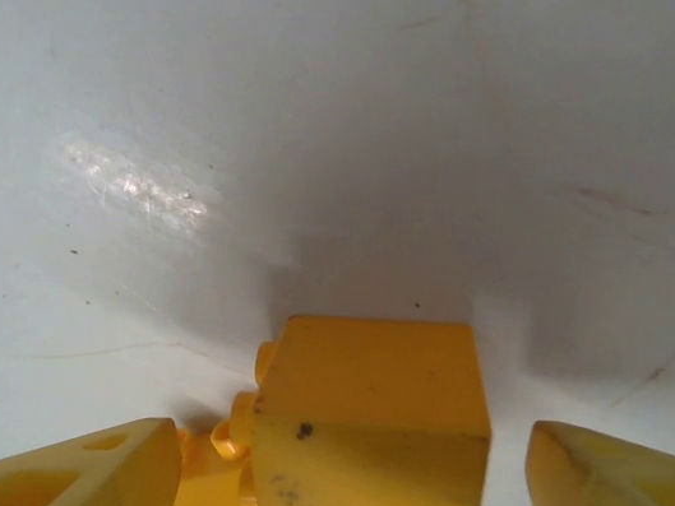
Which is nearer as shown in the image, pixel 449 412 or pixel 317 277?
pixel 449 412

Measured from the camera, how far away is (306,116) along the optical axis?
0.090 metres

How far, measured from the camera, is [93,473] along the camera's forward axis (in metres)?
0.069

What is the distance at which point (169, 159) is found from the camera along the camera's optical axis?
97mm

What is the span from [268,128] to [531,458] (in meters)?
0.077

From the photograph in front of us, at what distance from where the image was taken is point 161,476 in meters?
0.086

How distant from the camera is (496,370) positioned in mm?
106

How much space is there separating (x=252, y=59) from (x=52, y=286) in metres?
0.069

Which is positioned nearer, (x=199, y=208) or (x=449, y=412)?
(x=449, y=412)

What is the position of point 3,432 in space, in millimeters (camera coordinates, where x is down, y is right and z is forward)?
(49, -91, 135)

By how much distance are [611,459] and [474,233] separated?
4.4 cm

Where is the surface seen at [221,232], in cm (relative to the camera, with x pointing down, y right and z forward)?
(-0.4, -2.3, 10.2)

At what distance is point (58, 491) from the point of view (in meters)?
0.072

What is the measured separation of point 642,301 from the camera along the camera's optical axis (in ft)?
0.314

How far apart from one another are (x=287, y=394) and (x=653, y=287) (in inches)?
2.84

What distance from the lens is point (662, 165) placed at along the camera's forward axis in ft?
0.279

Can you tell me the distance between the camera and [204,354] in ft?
0.378

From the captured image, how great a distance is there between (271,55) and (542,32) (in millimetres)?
45

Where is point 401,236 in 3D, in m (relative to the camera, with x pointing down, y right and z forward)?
(-0.003, 0.012, 0.097)

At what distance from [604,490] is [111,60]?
10.5 cm

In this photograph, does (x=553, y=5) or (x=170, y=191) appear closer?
(x=553, y=5)
